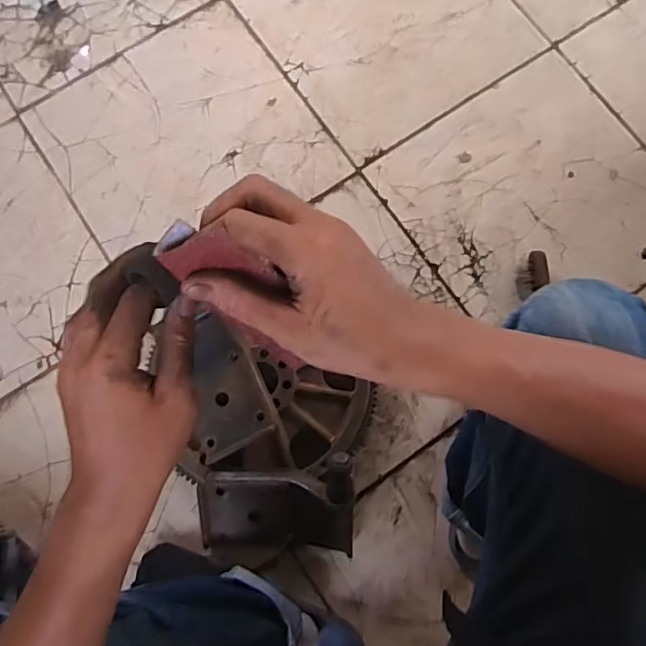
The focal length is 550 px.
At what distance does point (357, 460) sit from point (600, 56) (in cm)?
78.4

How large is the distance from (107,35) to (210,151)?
292 millimetres

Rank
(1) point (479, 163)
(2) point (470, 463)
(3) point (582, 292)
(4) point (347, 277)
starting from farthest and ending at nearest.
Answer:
(1) point (479, 163) → (2) point (470, 463) → (3) point (582, 292) → (4) point (347, 277)

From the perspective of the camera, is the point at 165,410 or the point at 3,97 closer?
the point at 165,410

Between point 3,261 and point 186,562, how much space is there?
544 millimetres

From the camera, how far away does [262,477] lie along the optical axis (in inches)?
28.90

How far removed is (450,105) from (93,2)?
64.9 cm

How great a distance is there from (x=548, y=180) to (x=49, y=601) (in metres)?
0.867

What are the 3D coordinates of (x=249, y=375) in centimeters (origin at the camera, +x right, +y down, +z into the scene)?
(-9.9, 7.1, 74.8)

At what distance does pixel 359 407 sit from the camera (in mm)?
759

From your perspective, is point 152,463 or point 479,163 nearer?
point 152,463

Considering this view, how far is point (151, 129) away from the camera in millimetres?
920

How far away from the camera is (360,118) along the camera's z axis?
2.990 feet

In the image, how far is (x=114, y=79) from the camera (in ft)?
3.104

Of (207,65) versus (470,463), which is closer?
(470,463)

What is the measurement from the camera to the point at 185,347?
0.995ft

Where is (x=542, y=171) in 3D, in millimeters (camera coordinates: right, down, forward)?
(353, -244, 891)

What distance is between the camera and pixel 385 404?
2.618 feet

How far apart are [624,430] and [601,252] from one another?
62.3cm

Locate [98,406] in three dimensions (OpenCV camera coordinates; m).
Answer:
(-0.114, 0.042, 0.281)

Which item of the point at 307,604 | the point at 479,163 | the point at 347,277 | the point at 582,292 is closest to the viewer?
the point at 347,277

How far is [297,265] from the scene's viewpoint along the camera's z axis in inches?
10.44

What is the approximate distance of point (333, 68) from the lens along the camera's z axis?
932 millimetres
